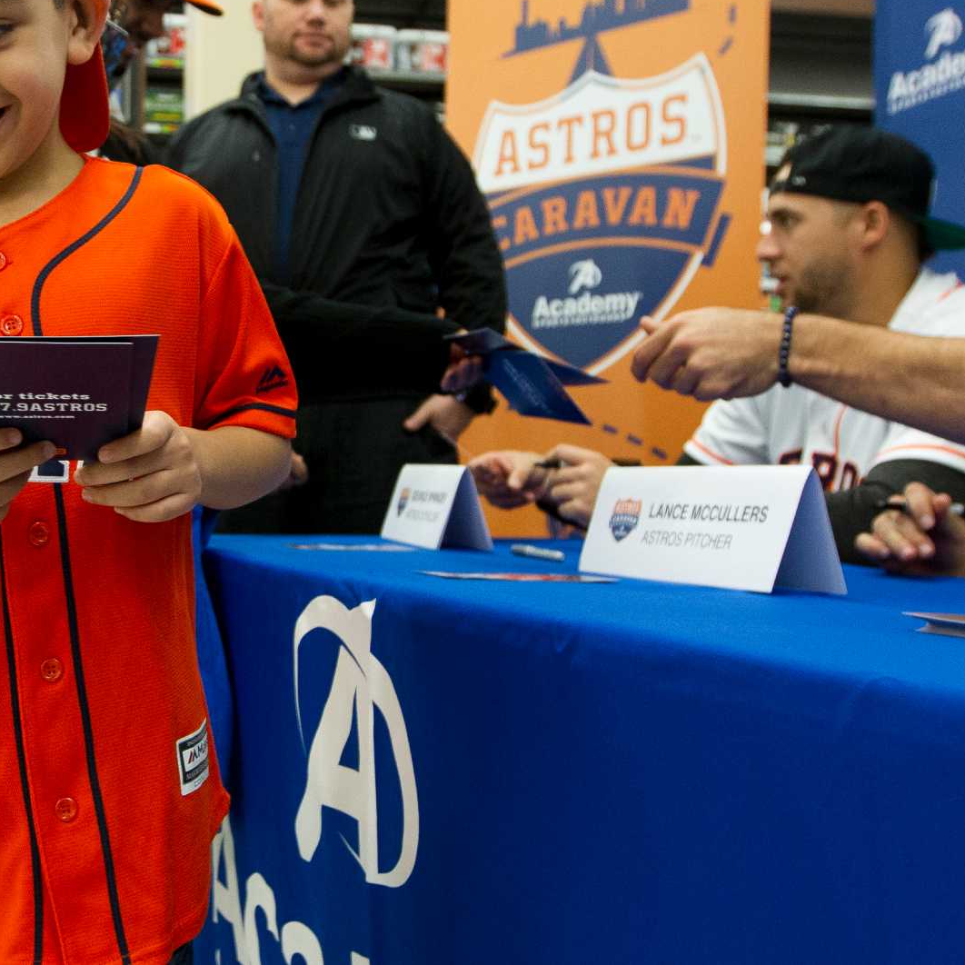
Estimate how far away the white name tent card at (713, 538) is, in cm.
114.6
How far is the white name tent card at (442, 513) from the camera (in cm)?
165.6
